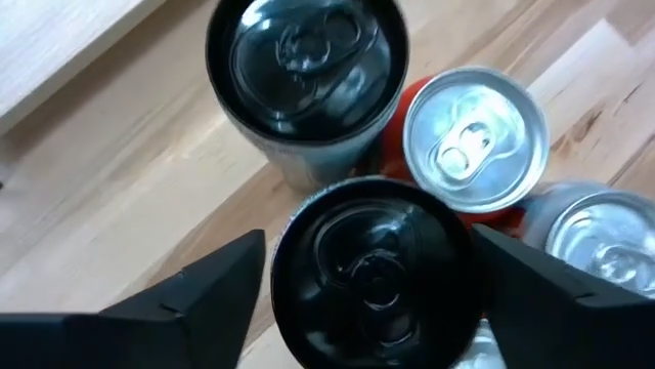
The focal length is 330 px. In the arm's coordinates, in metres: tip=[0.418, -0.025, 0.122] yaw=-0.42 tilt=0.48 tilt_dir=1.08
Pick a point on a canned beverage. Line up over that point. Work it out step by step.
Canned beverage: pixel (308, 57)
Spot straight below the gripper: (360, 245)
Offset right in the picture ~ -0.017 m
Offset up in the picture ~ 0.050 m
Picture right, in the arm's axes = (cos(yaw), sin(yaw)) = (cos(-0.42), sin(-0.42)) = (0.913, -0.408)
Picture up, in the arm's axes = (-sin(yaw), cos(yaw)) = (0.408, 0.913)
Move = offset right * picture right + offset up * picture up = -0.017 * (0.913, -0.408) + 0.050 * (0.408, 0.913) = (0.005, 0.053) m
New position = tip + move = (0.418, -0.025) + (0.005, 0.053) = (0.423, 0.028) m
Length of the move = sqrt(0.005**2 + 0.053**2) = 0.053 m
Lined up already (within 0.02 m)? 0.053 >= 0.02, so no
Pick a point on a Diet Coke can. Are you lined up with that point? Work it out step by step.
Diet Coke can: pixel (474, 147)
Spot straight below the gripper: (360, 245)
Offset right in the picture ~ 0.042 m
Offset up in the picture ~ 0.035 m
Picture right, in the arm's axes = (cos(yaw), sin(yaw)) = (cos(-0.42), sin(-0.42)) = (0.913, -0.408)
Picture up, in the arm's axes = (-sin(yaw), cos(yaw)) = (0.408, 0.913)
Move = offset right * picture right + offset up * picture up = 0.042 * (0.913, -0.408) + 0.035 * (0.408, 0.913) = (0.053, 0.015) m
New position = tip + move = (0.418, -0.025) + (0.053, 0.015) = (0.471, -0.010) m
Length of the move = sqrt(0.053**2 + 0.015**2) = 0.055 m
Lined up (within 0.02 m)? 0.055 >= 0.02, so no
